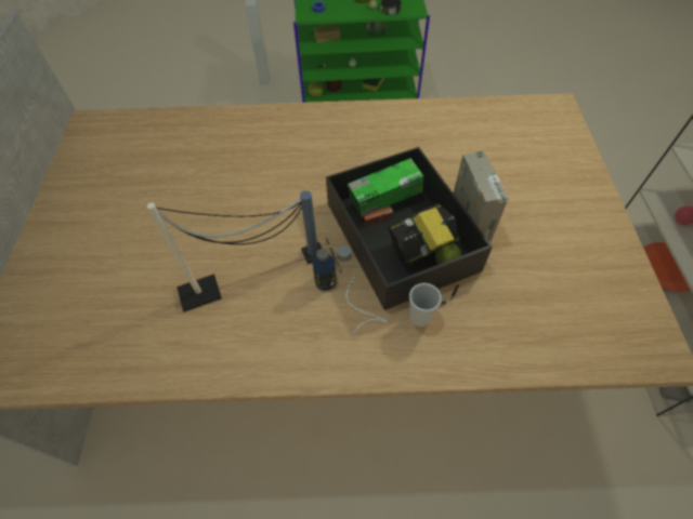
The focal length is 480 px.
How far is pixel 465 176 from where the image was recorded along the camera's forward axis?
1.283 meters

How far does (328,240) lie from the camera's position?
4.517 ft

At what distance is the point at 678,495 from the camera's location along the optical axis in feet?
5.209

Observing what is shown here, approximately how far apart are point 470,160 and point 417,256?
0.950 ft

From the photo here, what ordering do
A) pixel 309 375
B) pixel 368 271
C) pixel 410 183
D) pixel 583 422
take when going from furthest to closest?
pixel 583 422 > pixel 410 183 > pixel 368 271 > pixel 309 375

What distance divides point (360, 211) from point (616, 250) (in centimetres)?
73.3

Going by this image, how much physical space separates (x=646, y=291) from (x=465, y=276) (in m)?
0.483

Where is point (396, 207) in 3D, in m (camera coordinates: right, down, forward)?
(0.153, -0.159, 1.444)

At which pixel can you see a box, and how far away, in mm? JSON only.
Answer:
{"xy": [386, 187], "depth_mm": 1346}

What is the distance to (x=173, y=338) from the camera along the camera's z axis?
47.98 inches

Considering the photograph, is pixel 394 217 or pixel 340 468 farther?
pixel 340 468

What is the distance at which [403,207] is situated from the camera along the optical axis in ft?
4.735

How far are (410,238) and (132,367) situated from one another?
0.768 metres

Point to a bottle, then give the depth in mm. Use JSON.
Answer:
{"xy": [324, 270], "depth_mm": 1208}

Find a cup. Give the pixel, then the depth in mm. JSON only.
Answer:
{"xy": [423, 301], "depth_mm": 1221}

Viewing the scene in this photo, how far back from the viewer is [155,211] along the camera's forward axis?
990 millimetres

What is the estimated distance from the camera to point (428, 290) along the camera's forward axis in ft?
3.877

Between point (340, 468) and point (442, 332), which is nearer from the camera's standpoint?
point (442, 332)

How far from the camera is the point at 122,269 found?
4.393 feet

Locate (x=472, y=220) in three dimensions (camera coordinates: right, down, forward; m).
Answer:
(0.335, -0.105, 1.263)
